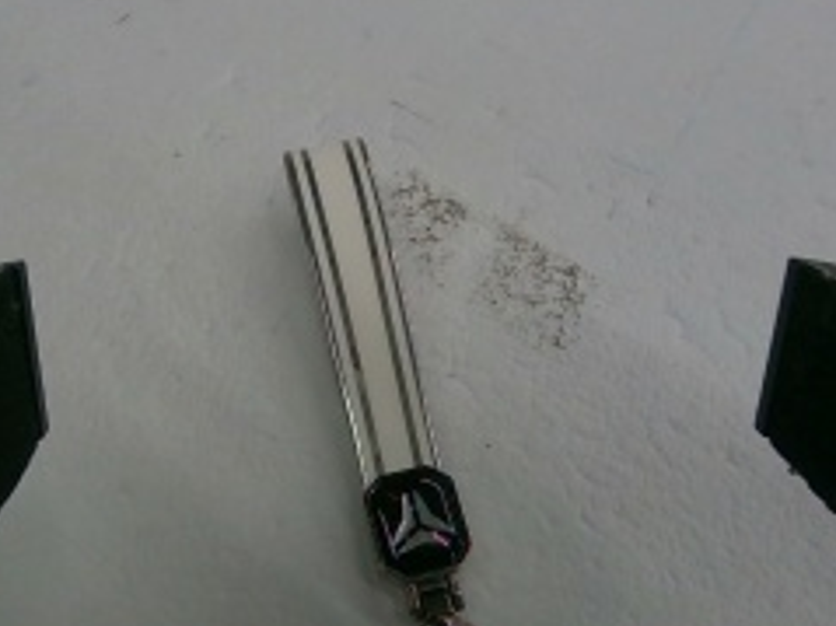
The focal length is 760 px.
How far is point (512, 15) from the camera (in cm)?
20.7
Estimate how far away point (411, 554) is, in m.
0.124
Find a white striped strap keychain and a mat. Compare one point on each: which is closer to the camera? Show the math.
White striped strap keychain: at (358, 319), depth ~ 14.5 cm
Mat: at (12, 50), depth ~ 20.9 cm
Compare the depths: 14.5 < 20.9
Closer to the camera: white striped strap keychain
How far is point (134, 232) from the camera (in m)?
0.174
